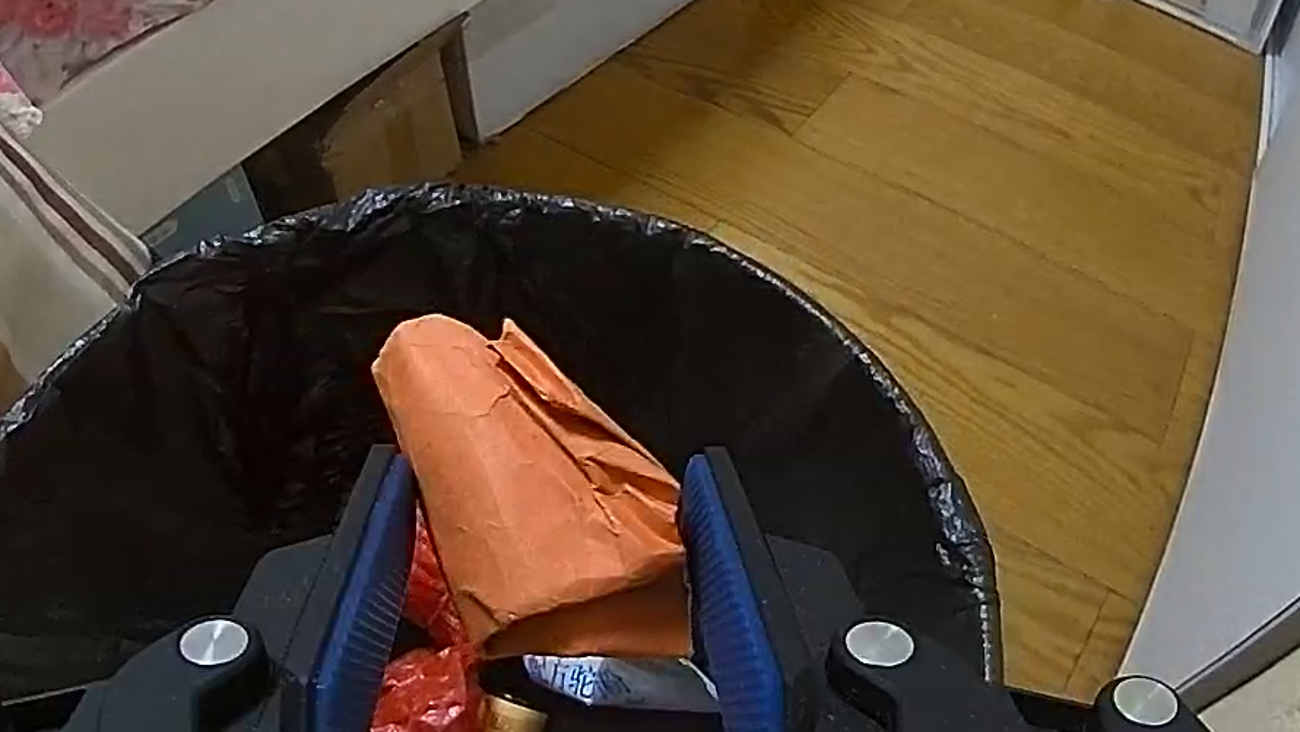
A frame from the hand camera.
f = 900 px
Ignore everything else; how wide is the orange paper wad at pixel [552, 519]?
0.029 metres
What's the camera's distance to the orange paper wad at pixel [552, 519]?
0.105 metres
